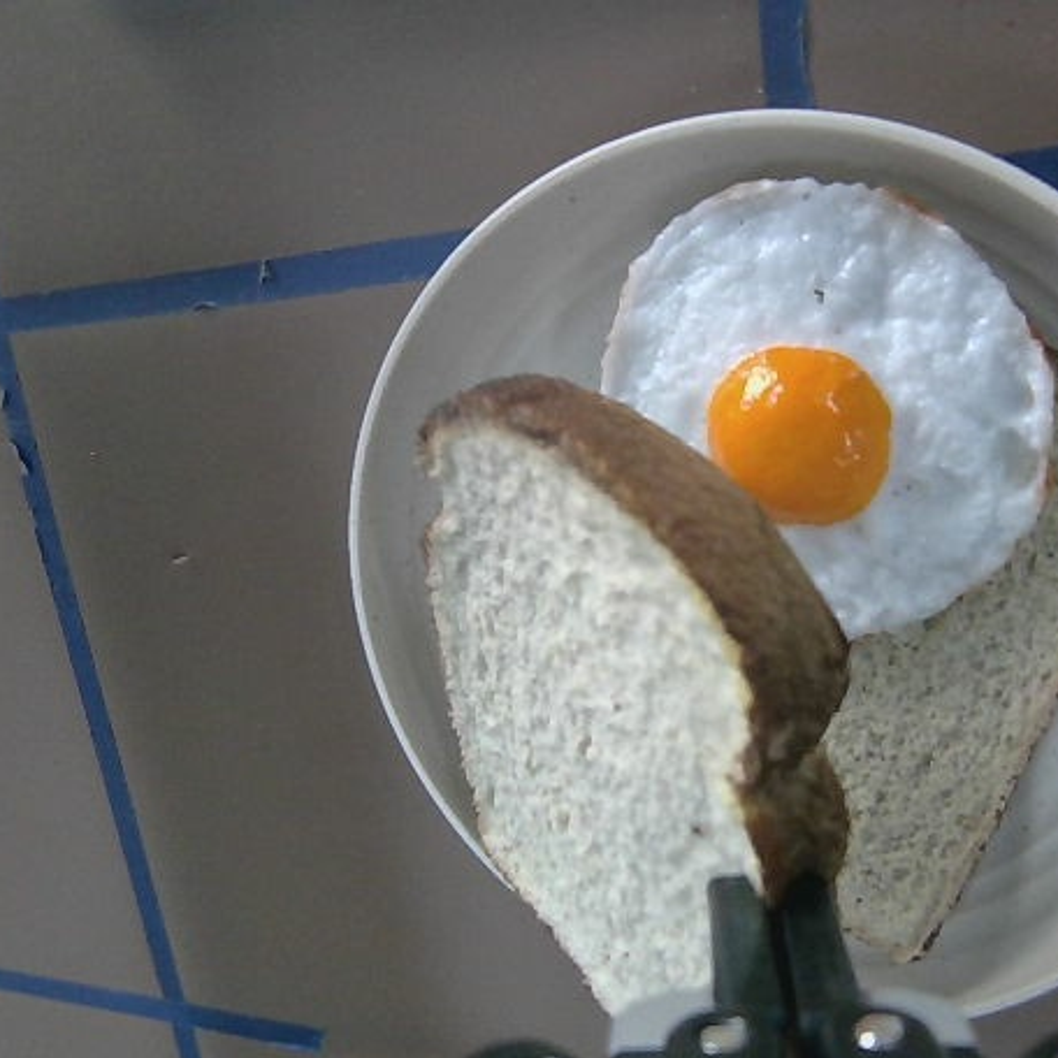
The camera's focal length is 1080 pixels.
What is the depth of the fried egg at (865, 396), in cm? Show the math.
Physical size: about 9.0 cm
Edge pixels: (682, 213), (1012, 543)
Apparent size = sqrt((1012 - 682)^2 + (543 - 213)^2) = 467 px
Distance from the camera = focal length * physical size / apparent size = 1080 * 9.0 / 467 = 20.8 cm
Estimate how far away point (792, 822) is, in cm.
14.5
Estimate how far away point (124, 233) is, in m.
0.29
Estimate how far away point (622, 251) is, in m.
0.23
